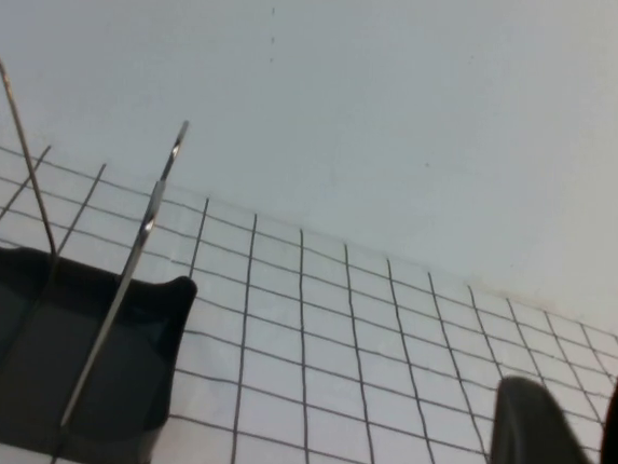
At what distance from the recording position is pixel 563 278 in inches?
28.16

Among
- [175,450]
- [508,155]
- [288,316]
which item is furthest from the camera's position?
[508,155]

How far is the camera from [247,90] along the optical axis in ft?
1.92

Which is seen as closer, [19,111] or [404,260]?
[19,111]

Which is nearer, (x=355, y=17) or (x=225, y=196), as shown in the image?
(x=355, y=17)

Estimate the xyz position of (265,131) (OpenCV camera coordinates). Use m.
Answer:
(-0.040, -0.093, 0.605)

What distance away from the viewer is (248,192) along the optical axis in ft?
2.10

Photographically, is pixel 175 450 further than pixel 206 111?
No

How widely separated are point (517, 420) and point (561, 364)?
1.983 ft

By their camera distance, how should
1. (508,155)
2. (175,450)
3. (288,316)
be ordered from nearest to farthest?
(175,450) < (288,316) < (508,155)

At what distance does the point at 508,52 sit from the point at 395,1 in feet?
0.37

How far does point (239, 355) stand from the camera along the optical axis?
1.547 ft

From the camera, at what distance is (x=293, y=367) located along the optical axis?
0.48m

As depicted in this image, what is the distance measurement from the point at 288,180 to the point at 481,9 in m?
0.23

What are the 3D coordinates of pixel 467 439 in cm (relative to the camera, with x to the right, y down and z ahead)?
(12.1, 15.8, 49.6)

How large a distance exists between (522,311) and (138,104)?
44.8cm

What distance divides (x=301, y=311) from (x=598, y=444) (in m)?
0.28

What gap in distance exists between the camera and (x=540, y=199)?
0.66 meters

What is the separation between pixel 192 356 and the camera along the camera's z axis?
1.488 feet

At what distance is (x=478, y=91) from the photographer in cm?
59.5

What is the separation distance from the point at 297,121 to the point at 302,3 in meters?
0.10

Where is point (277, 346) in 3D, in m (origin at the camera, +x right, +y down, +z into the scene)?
(-0.024, 0.088, 0.496)

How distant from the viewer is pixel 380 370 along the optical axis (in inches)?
20.57
